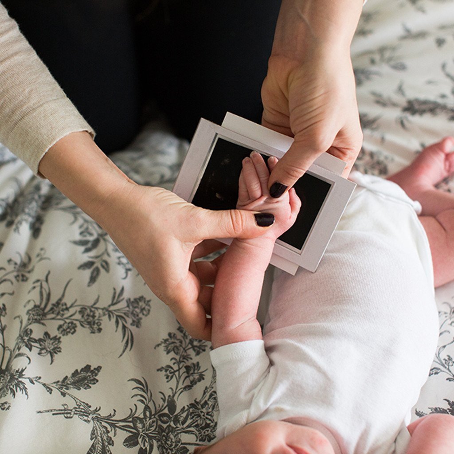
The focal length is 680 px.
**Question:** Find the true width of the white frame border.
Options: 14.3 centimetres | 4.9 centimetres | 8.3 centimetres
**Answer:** 8.3 centimetres

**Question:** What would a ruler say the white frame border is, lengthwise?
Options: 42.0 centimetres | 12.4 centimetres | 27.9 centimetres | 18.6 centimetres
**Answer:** 12.4 centimetres

